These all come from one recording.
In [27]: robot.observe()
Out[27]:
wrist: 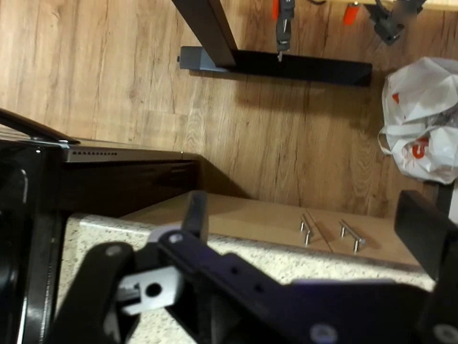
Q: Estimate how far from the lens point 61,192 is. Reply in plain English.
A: 489 mm.
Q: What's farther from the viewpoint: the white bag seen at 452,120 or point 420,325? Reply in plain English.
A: I think the white bag seen at 452,120.
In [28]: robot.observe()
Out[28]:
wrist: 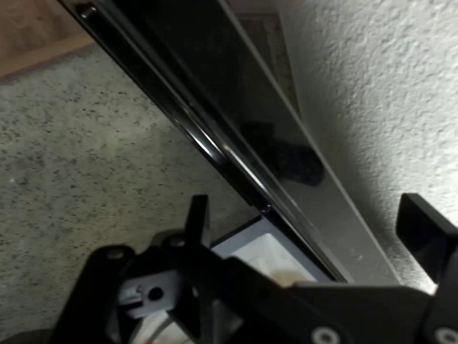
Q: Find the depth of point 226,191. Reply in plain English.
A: Point 226,191 sits about 492 mm away.
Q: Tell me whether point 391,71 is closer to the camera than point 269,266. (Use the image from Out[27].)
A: nope
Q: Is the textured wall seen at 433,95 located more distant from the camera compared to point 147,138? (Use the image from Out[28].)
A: nope
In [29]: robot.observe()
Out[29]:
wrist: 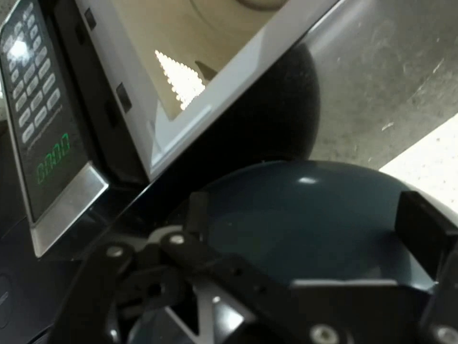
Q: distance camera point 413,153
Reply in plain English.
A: Maybe 417 mm.
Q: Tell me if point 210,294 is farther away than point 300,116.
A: nope
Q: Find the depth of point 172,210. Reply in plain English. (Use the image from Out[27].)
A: Depth: 865 mm.
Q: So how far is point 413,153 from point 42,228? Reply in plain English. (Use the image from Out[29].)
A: Around 396 mm, point to point.
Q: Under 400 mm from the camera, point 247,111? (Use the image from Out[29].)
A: yep
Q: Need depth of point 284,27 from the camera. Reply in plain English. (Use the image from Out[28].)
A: 322 mm or so.
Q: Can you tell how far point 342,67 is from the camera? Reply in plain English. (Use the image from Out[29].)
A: Close to 212 mm.
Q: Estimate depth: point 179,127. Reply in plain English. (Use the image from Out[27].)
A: Maybe 1367 mm.
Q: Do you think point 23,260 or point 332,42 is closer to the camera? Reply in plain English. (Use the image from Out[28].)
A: Point 332,42 is nearer.
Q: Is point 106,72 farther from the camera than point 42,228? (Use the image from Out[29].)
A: yep
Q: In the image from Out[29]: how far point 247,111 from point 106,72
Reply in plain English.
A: Looks like 139 mm.
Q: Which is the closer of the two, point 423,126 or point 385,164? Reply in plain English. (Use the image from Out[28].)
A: Should be point 423,126.
